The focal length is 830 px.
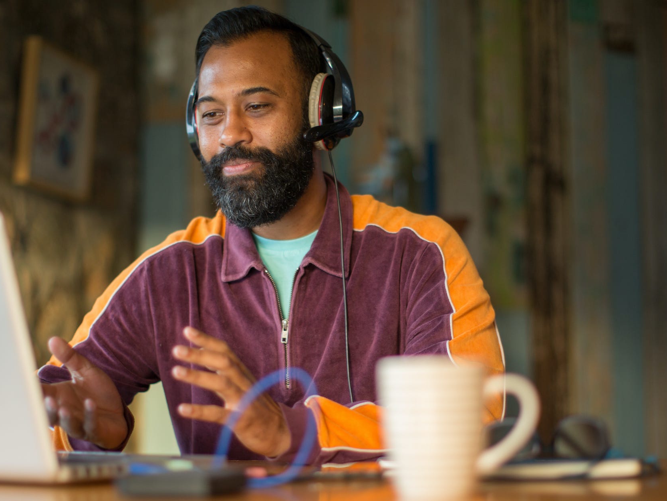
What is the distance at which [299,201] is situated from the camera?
1661 mm

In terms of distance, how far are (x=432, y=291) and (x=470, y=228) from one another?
5.56ft

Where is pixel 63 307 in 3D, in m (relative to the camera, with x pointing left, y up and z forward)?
(0.93, -0.20, 2.87)

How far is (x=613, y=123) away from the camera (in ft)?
10.5

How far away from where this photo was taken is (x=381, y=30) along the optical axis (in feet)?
10.3

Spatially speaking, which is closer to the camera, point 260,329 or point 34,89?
point 260,329

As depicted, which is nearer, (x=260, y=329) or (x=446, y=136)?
(x=260, y=329)

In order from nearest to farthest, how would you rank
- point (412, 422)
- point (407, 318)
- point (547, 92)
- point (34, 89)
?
point (412, 422), point (407, 318), point (34, 89), point (547, 92)

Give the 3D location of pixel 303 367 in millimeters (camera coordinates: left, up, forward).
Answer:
(53, -204, 1452)

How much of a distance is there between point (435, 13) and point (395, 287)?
6.33ft

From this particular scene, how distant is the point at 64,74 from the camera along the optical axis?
2841mm

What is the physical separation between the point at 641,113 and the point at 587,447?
2.64m

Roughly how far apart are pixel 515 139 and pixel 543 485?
2.47 m

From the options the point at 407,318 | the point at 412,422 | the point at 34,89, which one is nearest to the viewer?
the point at 412,422

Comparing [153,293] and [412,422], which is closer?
[412,422]

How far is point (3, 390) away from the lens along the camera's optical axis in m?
0.70

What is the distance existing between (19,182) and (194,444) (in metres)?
1.49

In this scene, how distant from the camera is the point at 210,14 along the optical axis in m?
3.35

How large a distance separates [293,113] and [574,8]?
6.41 feet

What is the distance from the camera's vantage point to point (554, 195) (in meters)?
3.12

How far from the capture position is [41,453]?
0.71 m

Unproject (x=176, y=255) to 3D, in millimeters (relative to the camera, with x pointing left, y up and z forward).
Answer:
(294, -9, 1561)

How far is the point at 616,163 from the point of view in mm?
3191
